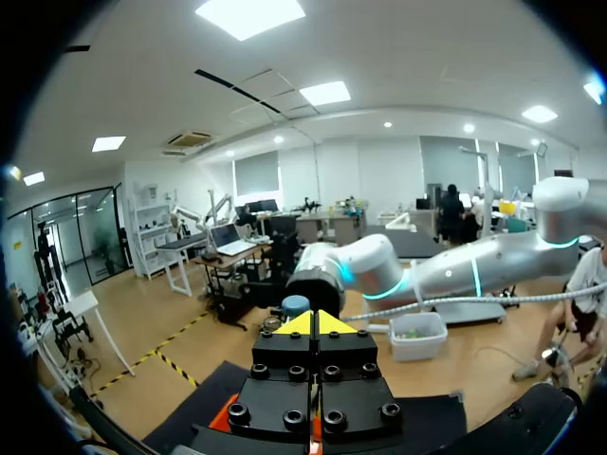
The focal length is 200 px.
(1) What depth does the camera see the surface at (257, 314) at? A rough figure will do. Write numbers in words.
Solution: two hundred five centimetres
(2) Estimate, in the real 3D scene, the distance from the surface at (234, 332) to the surface at (381, 323). A rough figure will do. Write numbers in words.
Solution: one hundred forty-two centimetres
(3) How much distance separates the camera from the surface at (234, 332)? A rough figure will do. Write numbers in words.
Solution: one hundred seventy-three centimetres
(4) What distance is there between the surface at (360, 128) and the surface at (316, 200)? A rough figure will do. Write numbers in words.
Solution: two hundred thirteen centimetres
(5) Please estimate how far the surface at (313, 219) lies from the surface at (204, 227). A rough figure will do. Write numbers in words.
Solution: two hundred centimetres
(6) Does the surface at (313, 219) or the surface at (316, 200) sit farther from the camera?
Solution: the surface at (316, 200)
(7) How far from the camera would you say the surface at (204, 227) is? A rough figure will do. Write numbers in words.
Solution: two hundred twenty-nine centimetres
